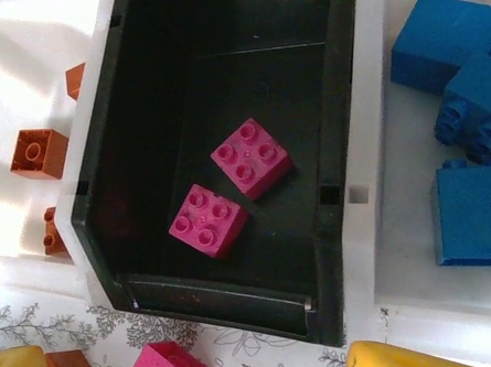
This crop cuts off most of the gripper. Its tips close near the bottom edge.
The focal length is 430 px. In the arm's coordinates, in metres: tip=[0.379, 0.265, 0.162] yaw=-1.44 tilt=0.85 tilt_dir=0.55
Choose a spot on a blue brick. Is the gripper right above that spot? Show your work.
Blue brick: pixel (483, 224)
Going straight down, the gripper lands at: (316, 352)
Gap right in the picture: about 0.077 m
Gap up in the picture: about 0.048 m
Picture right, in the arm's axes = (cos(yaw), sin(yaw)) = (cos(-1.44), sin(-1.44)) = (0.130, -0.991)
Picture up, in the arm's axes = (-sin(yaw), cos(yaw)) = (0.991, 0.130)
Move = gap right * picture right + gap up * picture up = 0.077 * (0.130, -0.991) + 0.048 * (0.991, 0.130) = (0.058, -0.070) m
Target = tip + move = (0.379, 0.265) + (0.058, -0.070) = (0.437, 0.195) m
Length of the move = sqrt(0.058^2 + (-0.070)^2) = 0.091 m
Lined up (within 0.02 m)? 0.091 >= 0.02, so no
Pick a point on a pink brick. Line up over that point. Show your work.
Pink brick: pixel (251, 158)
Going straight down, the gripper lands at: (316, 352)
Gap right in the picture: about -0.020 m
Gap up in the picture: about 0.101 m
Picture right, in the arm's axes = (cos(yaw), sin(yaw)) = (cos(-1.44), sin(-1.44)) = (0.130, -0.991)
Picture up, in the arm's axes = (-sin(yaw), cos(yaw)) = (0.991, 0.130)
Move = gap right * picture right + gap up * picture up = -0.020 * (0.130, -0.991) + 0.101 * (0.991, 0.130) = (0.097, 0.033) m
Target = tip + move = (0.379, 0.265) + (0.097, 0.033) = (0.476, 0.298) m
Length of the move = sqrt(0.097^2 + 0.033^2) = 0.102 m
Lined up before the move (within 0.02 m)? 0.102 >= 0.02, so no
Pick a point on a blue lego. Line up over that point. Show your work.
Blue lego: pixel (445, 31)
Going straight down, the gripper lands at: (316, 352)
Gap right in the picture: about 0.080 m
Gap up in the picture: about 0.139 m
Picture right, in the arm's axes = (cos(yaw), sin(yaw)) = (cos(-1.44), sin(-1.44)) = (0.130, -0.991)
Picture up, in the arm's axes = (-sin(yaw), cos(yaw)) = (0.991, 0.130)
Move = gap right * picture right + gap up * picture up = 0.080 * (0.130, -0.991) + 0.139 * (0.991, 0.130) = (0.148, -0.061) m
Target = tip + move = (0.379, 0.265) + (0.148, -0.061) = (0.527, 0.204) m
Length of the move = sqrt(0.148^2 + (-0.061)^2) = 0.160 m
Lined up before the move (within 0.02 m)? 0.160 >= 0.02, so no
